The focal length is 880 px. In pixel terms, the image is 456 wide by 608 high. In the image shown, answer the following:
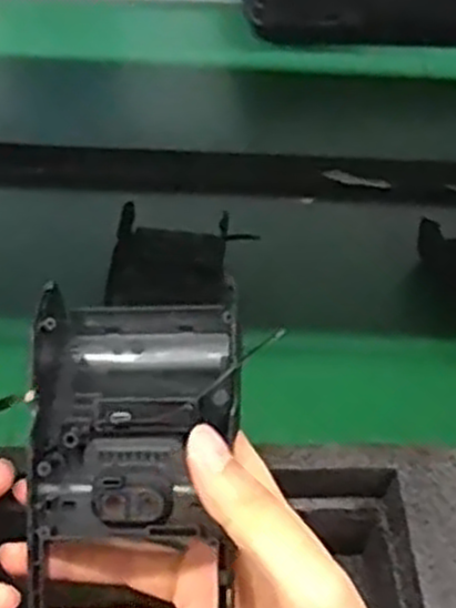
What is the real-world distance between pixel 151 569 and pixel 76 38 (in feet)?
2.431

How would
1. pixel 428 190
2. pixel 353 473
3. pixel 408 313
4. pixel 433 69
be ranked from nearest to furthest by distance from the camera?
pixel 353 473 < pixel 408 313 < pixel 428 190 < pixel 433 69

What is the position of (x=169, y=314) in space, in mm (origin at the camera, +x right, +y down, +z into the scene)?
(-24, 4, 352)

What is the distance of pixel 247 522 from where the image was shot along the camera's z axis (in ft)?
0.863

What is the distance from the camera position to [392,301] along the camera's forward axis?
0.656 metres

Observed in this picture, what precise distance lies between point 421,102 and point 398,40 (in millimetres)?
67

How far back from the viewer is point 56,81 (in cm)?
92.3

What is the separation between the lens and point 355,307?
0.646m

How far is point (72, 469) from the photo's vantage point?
12.36 inches

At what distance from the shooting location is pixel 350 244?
2.264ft

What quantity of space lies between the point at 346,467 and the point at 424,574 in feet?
0.192

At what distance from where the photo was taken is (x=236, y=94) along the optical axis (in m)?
0.938

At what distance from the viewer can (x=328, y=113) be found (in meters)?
0.940

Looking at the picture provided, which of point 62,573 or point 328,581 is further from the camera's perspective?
point 62,573

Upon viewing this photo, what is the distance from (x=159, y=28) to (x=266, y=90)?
13.5 cm

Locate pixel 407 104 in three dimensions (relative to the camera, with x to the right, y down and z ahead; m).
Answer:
(0.185, -0.205, 0.935)

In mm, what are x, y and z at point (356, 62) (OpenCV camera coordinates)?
(131, -247, 927)

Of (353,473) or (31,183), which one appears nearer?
(353,473)

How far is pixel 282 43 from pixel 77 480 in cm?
70.6

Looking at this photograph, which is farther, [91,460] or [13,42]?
[13,42]

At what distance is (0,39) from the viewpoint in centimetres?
92.9

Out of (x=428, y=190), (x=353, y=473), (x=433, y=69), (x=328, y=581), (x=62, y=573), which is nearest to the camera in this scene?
(x=328, y=581)

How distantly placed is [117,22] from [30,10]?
0.306ft
